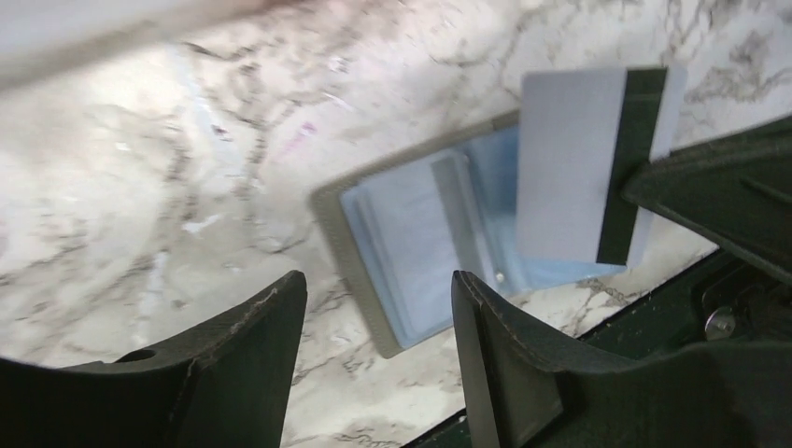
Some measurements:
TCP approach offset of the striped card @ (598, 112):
4.4 cm
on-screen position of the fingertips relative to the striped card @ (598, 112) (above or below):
below
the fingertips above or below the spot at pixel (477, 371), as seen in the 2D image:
above
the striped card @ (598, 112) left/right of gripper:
right
